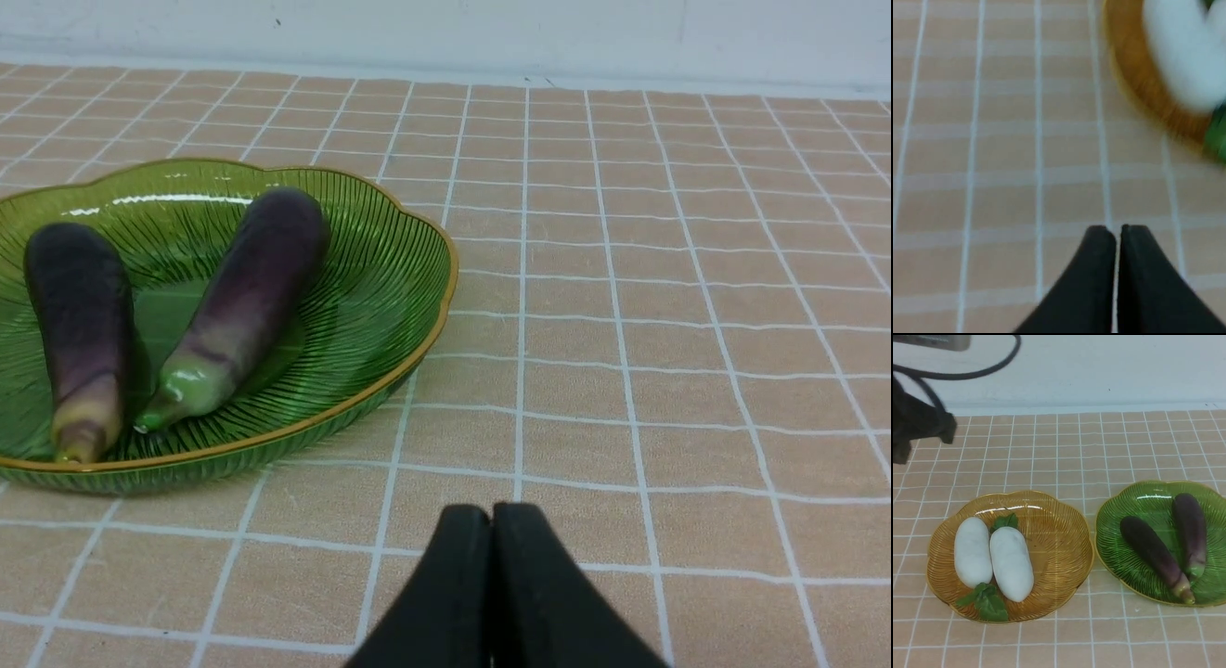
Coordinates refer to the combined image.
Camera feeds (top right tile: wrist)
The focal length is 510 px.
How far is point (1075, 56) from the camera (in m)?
0.40
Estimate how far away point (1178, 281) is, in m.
0.09
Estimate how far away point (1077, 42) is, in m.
0.41
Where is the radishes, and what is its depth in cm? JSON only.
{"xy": [1185, 45], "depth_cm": 32.2}
